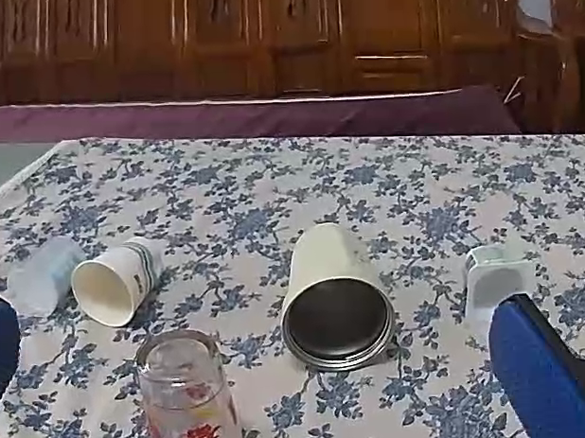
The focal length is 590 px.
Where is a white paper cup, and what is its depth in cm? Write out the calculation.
Location: (113, 281)
Endpoints: (92, 259), (146, 296)
Size in the image = √((146 − 92)² + (296 − 259)²) = 65 px
Physical size ≈ 6.2 cm
Depth = focal length × physical size ÷ size in the image = 590 × 6.2 ÷ 65 = 56.3 cm
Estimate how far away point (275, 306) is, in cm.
54.8
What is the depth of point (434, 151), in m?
0.858
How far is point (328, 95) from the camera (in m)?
1.562
